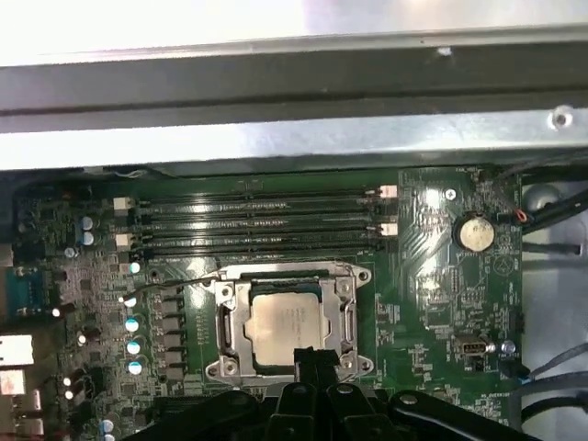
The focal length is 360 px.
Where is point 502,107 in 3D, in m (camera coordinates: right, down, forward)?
(0.039, -0.022, 0.067)

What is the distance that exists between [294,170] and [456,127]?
14.7 centimetres

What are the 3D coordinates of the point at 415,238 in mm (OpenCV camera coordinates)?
(73, 8, 218)

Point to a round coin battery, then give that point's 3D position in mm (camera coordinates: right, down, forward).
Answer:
(473, 233), at (105, 5, 212)

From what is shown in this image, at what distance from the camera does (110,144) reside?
2.66 inches

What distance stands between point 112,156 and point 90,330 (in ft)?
0.629

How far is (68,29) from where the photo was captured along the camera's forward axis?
225 mm

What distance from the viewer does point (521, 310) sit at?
0.220 meters

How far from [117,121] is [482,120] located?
0.223ft

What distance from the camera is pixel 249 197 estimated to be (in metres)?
0.216

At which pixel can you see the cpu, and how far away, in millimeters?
(288,329), 215 millimeters

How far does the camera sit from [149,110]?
66 millimetres

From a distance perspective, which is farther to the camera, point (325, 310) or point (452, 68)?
point (325, 310)

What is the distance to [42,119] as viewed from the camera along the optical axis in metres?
0.067

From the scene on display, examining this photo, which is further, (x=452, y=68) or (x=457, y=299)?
(x=457, y=299)

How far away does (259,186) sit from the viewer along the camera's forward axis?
0.708ft

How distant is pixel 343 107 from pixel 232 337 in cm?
18.0

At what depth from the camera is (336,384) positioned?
122mm

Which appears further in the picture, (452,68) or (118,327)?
(118,327)
